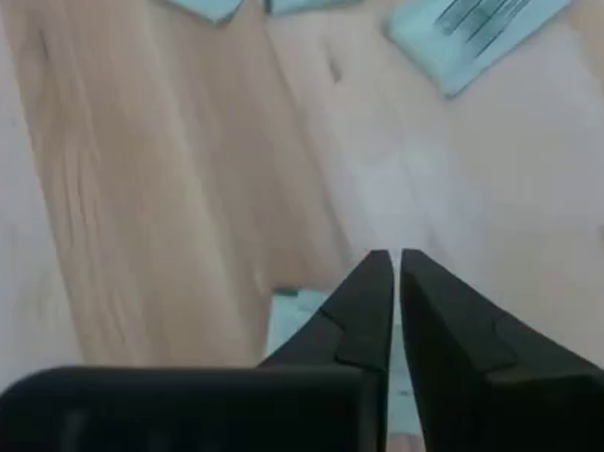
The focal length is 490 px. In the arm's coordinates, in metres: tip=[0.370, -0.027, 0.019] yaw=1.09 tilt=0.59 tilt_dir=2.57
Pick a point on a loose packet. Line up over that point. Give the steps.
Loose packet: pixel (485, 5)
Where the gripper would land: (378, 276)
Error right in the picture ≈ 0.037 m
Error up in the picture ≈ 0.089 m
Picture right, in the arm's axes = (cos(yaw), sin(yaw)) = (cos(1.09), sin(1.09)) = (0.462, 0.887)
Picture up, in the arm's axes = (-sin(yaw), cos(yaw)) = (-0.887, 0.462)
Move = error right · picture right + error up · picture up = 0.037 · (0.462, 0.887) + 0.089 · (-0.887, 0.462) = (-0.062, 0.074) m
Target = tip + move = (0.370, -0.027) + (-0.062, 0.074) = (0.308, 0.047) m
Distance to move = √((-0.062)² + 0.074²) = 0.097 m
Lined up before the move (within 0.02 m)? 0.097 ≥ 0.02, so no
